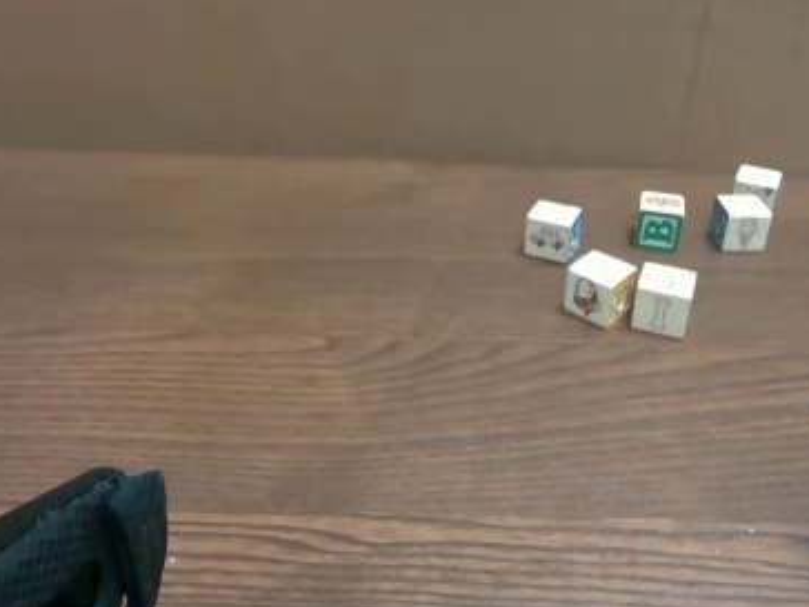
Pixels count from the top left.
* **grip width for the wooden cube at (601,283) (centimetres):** 3.9
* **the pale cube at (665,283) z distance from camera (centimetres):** 40.5
